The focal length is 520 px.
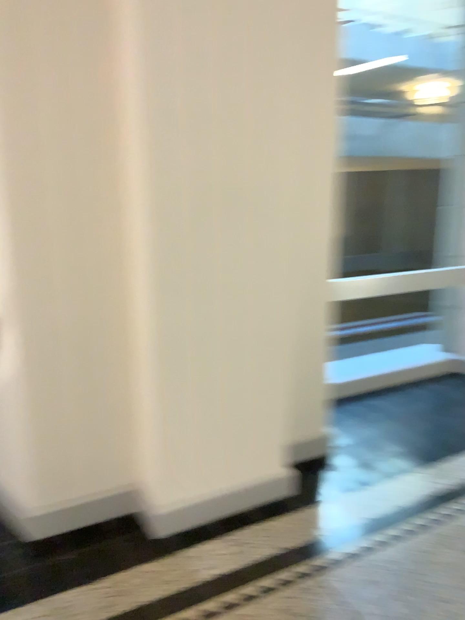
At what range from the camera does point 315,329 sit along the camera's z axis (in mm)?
2873

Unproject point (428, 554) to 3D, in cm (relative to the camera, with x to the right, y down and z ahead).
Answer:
(81, 102, 214)

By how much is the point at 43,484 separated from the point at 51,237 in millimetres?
1068

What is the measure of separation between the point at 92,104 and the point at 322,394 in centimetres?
203

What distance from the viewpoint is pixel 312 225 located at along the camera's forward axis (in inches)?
107

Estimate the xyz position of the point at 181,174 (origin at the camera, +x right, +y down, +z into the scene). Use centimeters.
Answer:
(-20, -52, 203)

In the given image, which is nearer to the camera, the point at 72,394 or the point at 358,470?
the point at 72,394

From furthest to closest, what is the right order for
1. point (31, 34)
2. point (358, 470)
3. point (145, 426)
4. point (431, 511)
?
point (358, 470), point (431, 511), point (145, 426), point (31, 34)

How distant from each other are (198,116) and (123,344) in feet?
3.34

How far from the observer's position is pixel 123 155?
2129mm

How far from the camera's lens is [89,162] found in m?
2.08

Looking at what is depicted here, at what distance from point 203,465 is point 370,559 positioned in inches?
31.4

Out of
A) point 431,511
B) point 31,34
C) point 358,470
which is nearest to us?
point 31,34

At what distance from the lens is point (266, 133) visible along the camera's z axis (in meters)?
2.17

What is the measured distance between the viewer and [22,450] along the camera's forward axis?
85.7 inches

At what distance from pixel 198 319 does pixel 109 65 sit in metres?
1.08

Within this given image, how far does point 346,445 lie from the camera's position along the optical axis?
9.96ft

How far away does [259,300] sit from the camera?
231cm

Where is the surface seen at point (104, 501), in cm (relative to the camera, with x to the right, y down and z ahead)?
(-59, 89, 238)

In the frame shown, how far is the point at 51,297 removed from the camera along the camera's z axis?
6.93ft

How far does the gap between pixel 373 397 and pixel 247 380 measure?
1.69 meters

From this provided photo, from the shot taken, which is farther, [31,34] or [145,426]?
[145,426]
